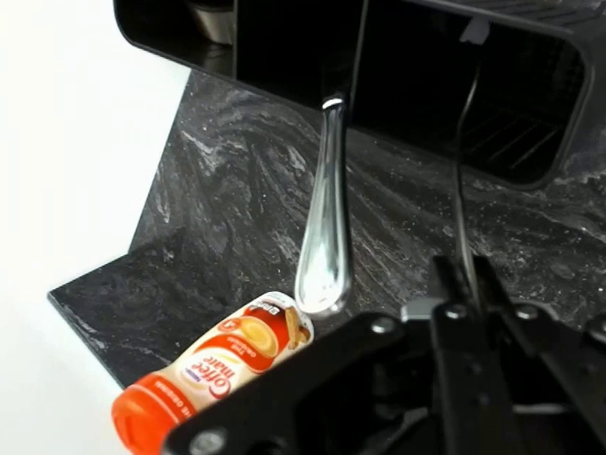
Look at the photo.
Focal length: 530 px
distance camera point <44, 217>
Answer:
About 73.9 centimeters
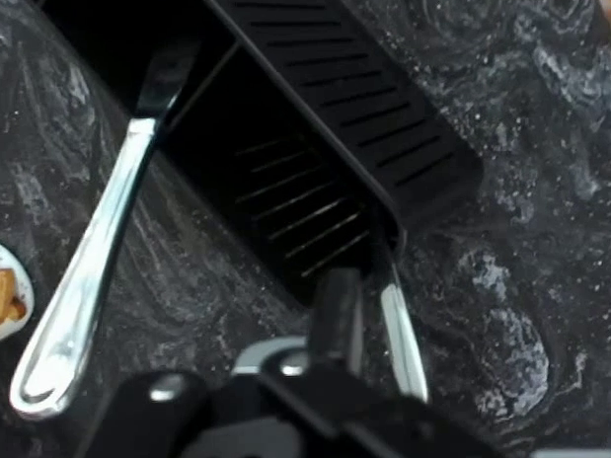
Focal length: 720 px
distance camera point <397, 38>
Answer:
About 35.5 centimeters
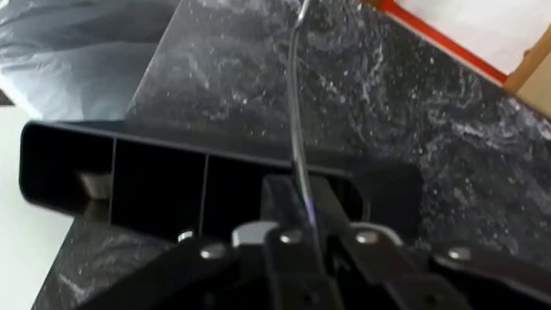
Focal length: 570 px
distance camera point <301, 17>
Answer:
About 40.2 centimeters
